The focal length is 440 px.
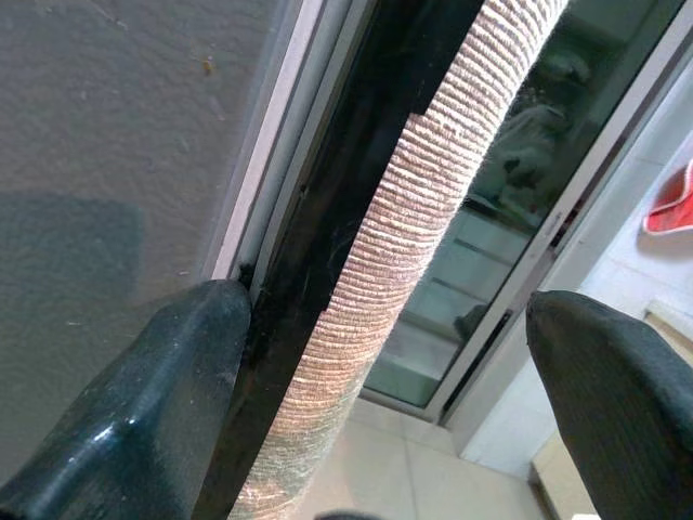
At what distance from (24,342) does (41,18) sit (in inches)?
2.86

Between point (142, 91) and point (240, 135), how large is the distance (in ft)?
0.065

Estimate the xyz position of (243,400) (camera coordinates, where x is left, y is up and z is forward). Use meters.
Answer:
(0.024, -0.033, 0.101)

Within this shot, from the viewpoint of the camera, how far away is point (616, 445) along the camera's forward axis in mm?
68

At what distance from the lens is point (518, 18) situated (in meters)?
0.075

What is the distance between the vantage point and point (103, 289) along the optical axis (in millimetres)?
102

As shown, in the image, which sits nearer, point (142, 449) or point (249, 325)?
point (142, 449)

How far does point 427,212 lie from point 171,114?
5.4 centimetres

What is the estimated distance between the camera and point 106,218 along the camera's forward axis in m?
0.095

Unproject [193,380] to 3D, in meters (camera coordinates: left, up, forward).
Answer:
(0.025, -0.020, 0.071)

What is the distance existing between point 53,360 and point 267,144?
7.7 cm

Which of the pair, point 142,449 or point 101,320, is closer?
point 142,449

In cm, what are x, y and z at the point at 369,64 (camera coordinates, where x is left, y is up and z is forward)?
(-0.4, 3.4, 7.6)

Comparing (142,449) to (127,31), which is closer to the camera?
(142,449)

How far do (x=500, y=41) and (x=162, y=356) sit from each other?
7.6 cm

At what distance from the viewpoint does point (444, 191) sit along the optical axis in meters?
0.086

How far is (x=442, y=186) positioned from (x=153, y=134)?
5.9 centimetres

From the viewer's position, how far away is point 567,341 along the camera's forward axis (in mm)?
86

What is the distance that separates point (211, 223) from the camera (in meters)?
0.099

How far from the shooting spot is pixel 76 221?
94 millimetres

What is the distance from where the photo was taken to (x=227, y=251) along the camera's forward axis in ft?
0.314
